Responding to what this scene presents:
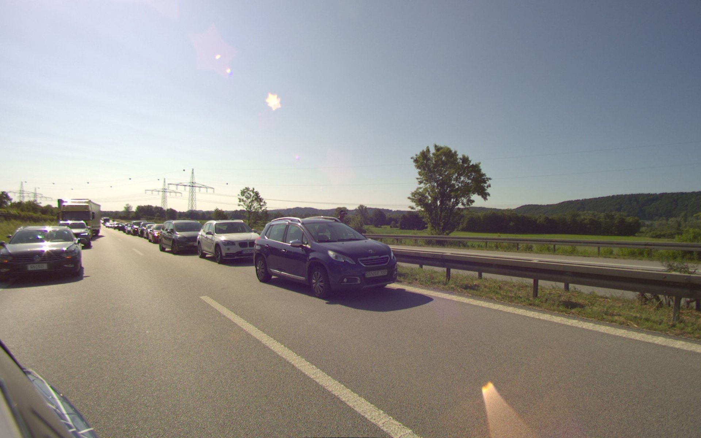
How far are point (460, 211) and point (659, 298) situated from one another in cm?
2531

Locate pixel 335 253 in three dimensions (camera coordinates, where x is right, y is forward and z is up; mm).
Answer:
(-173, 6637, -640)

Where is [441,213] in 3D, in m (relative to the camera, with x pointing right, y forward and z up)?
(8.27, 31.11, 0.34)

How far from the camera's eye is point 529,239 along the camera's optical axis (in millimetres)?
19836

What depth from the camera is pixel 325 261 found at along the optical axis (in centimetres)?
671

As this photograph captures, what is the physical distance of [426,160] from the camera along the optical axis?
99.5 ft

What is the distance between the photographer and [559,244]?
18518mm

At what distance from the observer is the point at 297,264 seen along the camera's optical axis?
750 cm

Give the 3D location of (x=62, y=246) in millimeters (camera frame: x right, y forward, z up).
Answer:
(-7891, 10167, -794)

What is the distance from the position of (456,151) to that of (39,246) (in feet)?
92.2

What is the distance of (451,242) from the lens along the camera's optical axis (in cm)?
2839

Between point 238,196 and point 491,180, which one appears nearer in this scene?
point 491,180

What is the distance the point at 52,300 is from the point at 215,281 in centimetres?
331

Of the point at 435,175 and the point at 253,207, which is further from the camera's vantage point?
the point at 253,207

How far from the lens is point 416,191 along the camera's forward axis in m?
30.6

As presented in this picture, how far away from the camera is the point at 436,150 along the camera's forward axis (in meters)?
31.7

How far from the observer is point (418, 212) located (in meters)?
31.9

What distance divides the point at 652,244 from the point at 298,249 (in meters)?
16.1

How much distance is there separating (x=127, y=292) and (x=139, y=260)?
836 centimetres

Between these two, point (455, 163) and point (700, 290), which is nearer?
point (700, 290)

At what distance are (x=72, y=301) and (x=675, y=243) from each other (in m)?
20.3

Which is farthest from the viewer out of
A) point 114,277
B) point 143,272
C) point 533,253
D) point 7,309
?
point 533,253

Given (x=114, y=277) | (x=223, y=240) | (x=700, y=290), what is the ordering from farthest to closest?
(x=223, y=240)
(x=114, y=277)
(x=700, y=290)
